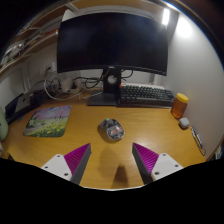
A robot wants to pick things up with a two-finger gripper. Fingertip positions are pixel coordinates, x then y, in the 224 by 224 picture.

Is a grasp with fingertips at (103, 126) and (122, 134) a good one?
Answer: No

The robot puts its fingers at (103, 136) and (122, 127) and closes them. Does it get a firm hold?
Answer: Yes

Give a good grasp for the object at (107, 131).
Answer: [[102, 138], [121, 124]]

